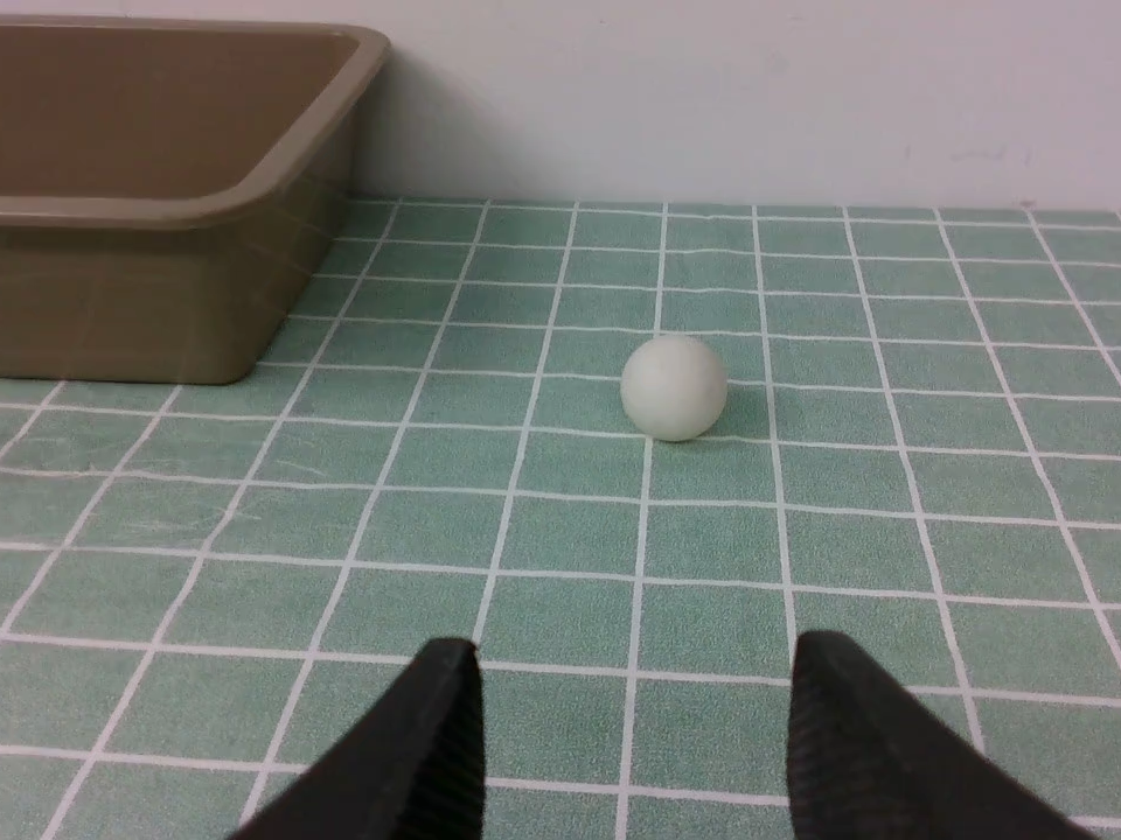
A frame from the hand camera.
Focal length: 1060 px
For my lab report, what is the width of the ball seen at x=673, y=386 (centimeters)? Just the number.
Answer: 4.0
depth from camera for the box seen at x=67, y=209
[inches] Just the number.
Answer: 14.4
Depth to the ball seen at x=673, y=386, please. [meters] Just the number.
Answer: 0.389
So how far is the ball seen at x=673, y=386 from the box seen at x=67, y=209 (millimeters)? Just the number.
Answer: 219
